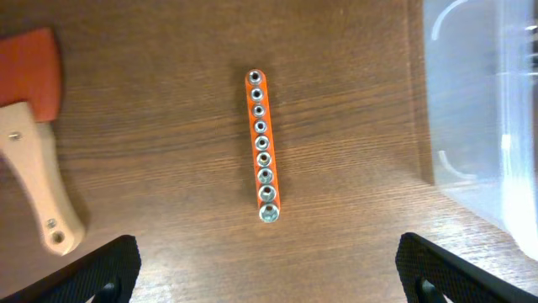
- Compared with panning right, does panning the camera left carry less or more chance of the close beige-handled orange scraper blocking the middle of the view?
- more
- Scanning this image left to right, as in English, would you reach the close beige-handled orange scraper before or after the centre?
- before
